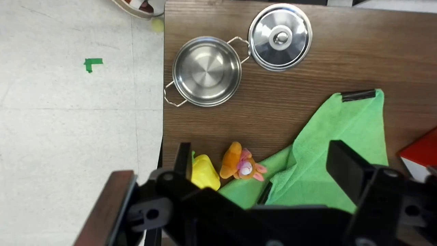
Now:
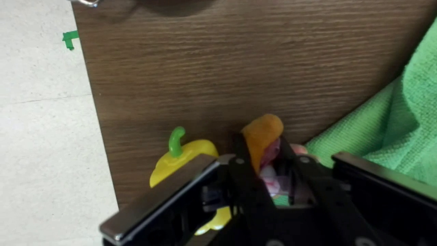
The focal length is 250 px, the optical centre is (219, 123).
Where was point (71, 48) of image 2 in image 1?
[90, 71]
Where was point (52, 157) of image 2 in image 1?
[55, 158]
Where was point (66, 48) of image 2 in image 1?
[86, 70]
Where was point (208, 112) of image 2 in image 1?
[213, 148]
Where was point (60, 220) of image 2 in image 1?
[51, 215]
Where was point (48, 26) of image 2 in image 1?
[74, 51]
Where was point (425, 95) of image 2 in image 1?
[302, 151]
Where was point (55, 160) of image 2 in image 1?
[57, 160]
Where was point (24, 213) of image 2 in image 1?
[18, 206]
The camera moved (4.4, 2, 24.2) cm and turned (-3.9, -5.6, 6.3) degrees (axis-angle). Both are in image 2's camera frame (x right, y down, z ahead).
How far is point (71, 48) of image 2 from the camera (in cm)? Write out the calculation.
Same point in image 1: (90, 71)
Lens distortion: small
Without the rotation = (90, 71) rotated by (3.9, 5.6, -6.3) degrees = (112, 69)
Shift in x = 112 - 71 = 41 px
Pixels from centre = 112 - 219 = -107 px
Depth = (focal length * move right - pixels from centre * move ahead) / shift = (250 * 4.4 - (-107) * 24.2) / 41 = (1100 - (-2589.4)) / 41 = 3689.4 / 41 = 90.0 cm
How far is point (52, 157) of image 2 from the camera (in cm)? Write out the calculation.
Same point in image 1: (55, 158)
Lens distortion: small
Without the rotation = (55, 158) rotated by (3.9, 5.6, -6.3) degrees = (93, 155)
Shift in x = 93 - 52 = 41 px
Pixels from centre = 93 - 219 = -126 px
Depth = (focal length * move right - pixels from centre * move ahead) / shift = (250 * 4.4 - (-126) * 24.2) / 41 = (1100 - (-3049.2)) / 41 = 4149.2 / 41 = 101.2 cm
